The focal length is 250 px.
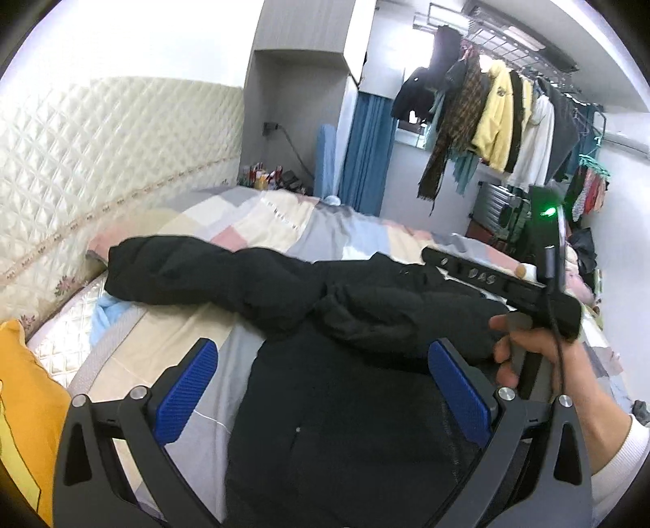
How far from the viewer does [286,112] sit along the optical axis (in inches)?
50.72

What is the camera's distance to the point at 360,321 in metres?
0.39

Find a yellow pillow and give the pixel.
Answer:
(24, 406)

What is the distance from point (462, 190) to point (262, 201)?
1556 mm

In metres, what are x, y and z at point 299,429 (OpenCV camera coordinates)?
(-0.027, 0.198, 0.259)

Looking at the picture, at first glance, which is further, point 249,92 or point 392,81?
point 392,81

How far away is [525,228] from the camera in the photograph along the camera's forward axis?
1.58 m

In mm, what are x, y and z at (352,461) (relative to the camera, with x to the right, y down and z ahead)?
(36, 225, 223)

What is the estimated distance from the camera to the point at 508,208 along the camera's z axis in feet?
5.12

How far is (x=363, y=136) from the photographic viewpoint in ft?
6.27

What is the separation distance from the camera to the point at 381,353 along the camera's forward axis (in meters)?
0.35

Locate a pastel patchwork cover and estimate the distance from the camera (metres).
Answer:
(284, 219), 0.811 metres

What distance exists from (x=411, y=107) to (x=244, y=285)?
1778mm

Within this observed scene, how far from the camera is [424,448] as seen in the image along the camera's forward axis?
9.29 inches

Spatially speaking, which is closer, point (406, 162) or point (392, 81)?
point (392, 81)

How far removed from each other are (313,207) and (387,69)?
1.62 m

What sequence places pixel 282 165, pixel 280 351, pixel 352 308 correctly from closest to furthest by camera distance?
1. pixel 280 351
2. pixel 352 308
3. pixel 282 165

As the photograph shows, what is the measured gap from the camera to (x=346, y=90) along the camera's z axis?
117.9 centimetres

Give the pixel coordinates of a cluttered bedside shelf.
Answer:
[268, 175]

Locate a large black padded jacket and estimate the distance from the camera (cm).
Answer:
[325, 406], 29.3 cm

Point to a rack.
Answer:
[501,42]

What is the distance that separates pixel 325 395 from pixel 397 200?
224.8cm

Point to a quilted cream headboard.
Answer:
(102, 163)
